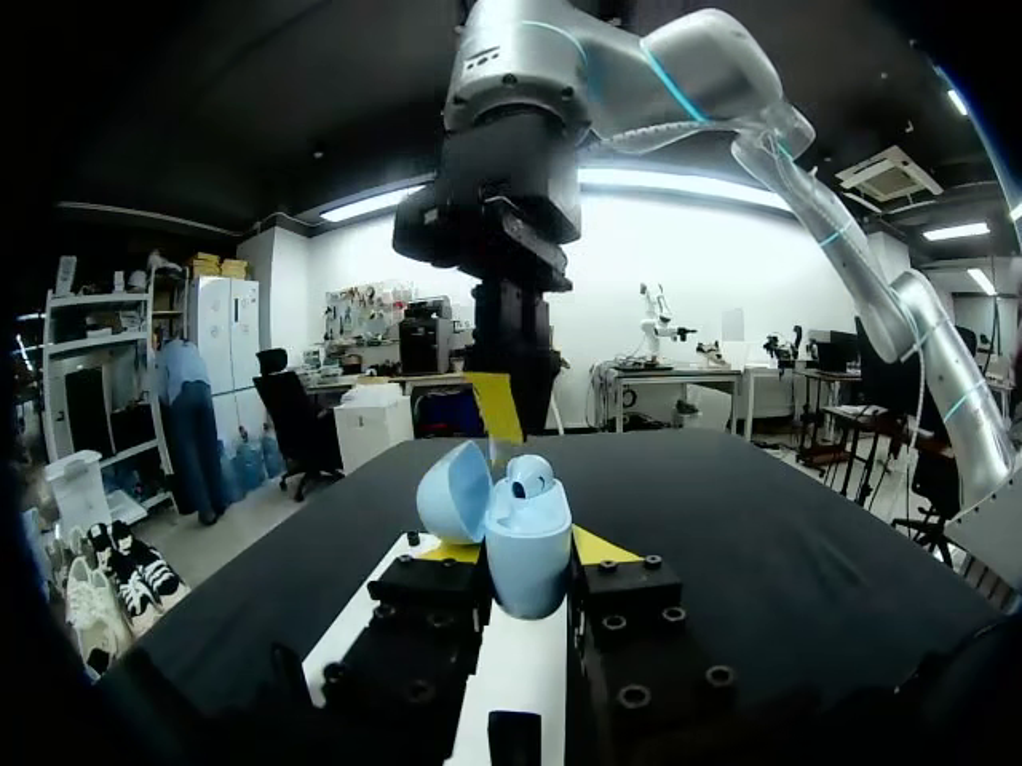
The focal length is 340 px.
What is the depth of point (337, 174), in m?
2.429
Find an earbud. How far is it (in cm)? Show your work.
Pixel: (530, 474)
Opposite edges: (508, 482), (551, 468)
Span in the image = √((551 − 508)² + (482 − 468)²) = 45 px
True span ≈ 1.5 cm
Distance from the camera = focal length × true span / span in the image = 340 × 1.5 / 45 = 11.3 cm
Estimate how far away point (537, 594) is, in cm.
8.8
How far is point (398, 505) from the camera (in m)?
0.379
